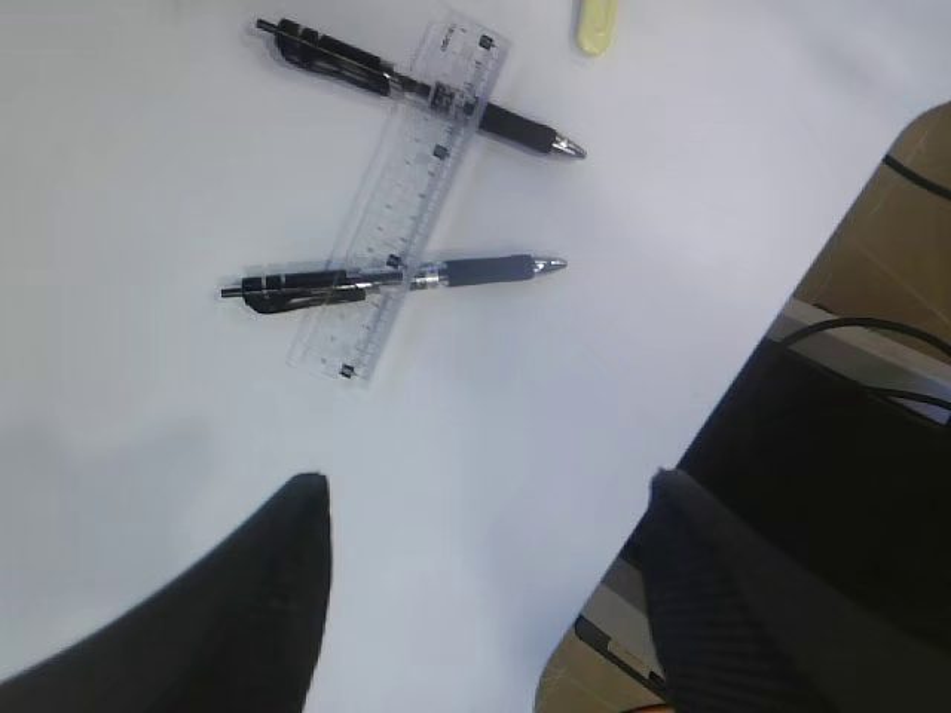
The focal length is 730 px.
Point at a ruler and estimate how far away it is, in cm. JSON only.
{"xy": [342, 337], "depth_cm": 31.6}
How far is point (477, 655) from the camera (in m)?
0.331
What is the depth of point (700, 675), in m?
0.098
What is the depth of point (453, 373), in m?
0.326
